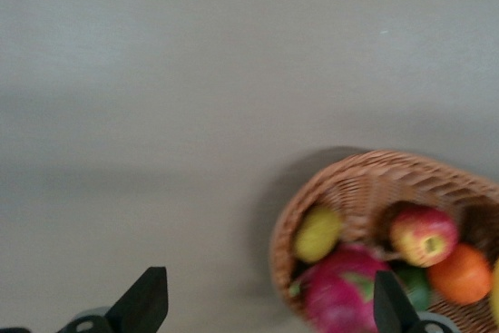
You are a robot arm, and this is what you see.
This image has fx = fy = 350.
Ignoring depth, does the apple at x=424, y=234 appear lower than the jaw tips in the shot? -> no
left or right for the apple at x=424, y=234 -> right
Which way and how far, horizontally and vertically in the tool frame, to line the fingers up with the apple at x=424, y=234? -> right: 159 millimetres, then down: 46 millimetres
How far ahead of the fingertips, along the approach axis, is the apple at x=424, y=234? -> approximately 232 millimetres
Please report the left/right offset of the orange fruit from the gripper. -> right: 205 millimetres
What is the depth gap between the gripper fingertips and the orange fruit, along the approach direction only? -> approximately 235 millimetres
